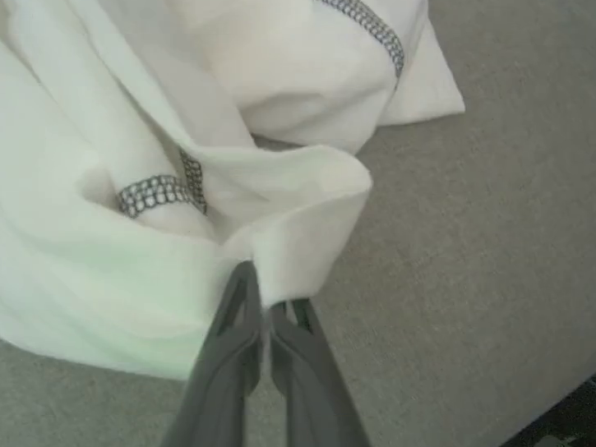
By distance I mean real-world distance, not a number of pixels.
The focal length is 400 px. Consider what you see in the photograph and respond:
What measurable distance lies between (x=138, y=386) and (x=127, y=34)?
12.1 cm

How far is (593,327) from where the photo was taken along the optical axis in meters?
0.21

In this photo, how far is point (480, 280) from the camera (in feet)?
0.63

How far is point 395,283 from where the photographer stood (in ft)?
0.59

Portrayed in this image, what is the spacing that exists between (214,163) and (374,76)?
0.254ft

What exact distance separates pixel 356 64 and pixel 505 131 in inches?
4.16

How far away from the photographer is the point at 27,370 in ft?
0.46

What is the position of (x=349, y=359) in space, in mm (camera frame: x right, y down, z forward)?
(21, 57, 172)

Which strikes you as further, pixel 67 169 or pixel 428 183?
pixel 428 183

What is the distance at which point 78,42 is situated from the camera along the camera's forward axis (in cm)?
11.6

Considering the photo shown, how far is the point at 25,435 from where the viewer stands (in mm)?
136

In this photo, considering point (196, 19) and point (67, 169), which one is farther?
point (196, 19)

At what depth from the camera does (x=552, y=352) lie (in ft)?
0.66

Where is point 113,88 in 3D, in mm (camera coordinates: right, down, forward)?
(-54, -40, 116)

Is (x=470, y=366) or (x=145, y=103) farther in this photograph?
(x=470, y=366)

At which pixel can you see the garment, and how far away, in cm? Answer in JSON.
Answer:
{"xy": [85, 176], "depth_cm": 10.8}

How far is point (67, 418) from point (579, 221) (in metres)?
0.25

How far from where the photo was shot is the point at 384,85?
159mm
